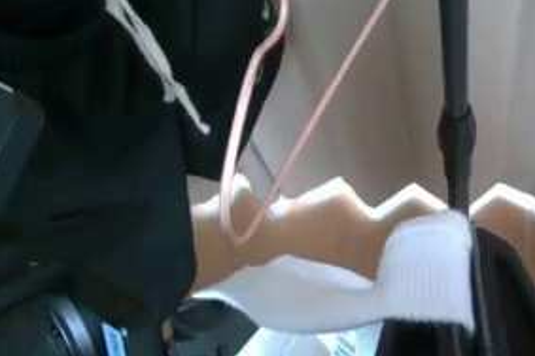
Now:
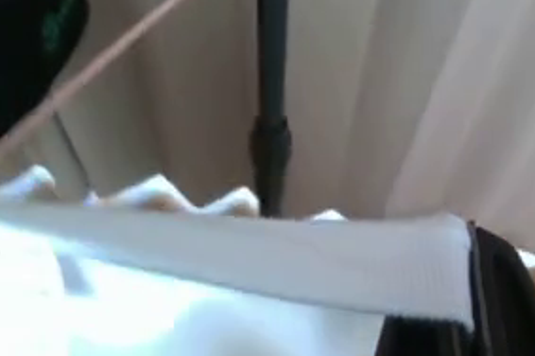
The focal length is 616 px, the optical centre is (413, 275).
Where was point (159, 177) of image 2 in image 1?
[338, 179]
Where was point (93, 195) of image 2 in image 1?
[282, 199]
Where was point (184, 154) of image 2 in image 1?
[359, 151]
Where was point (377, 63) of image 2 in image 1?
[532, 28]
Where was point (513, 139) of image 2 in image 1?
out of view
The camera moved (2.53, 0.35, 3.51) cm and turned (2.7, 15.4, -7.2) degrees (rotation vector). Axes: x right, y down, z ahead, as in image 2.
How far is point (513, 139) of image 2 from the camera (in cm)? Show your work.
In image 1: out of view, so can't triangulate
Estimated depth ≈ 109.5 cm
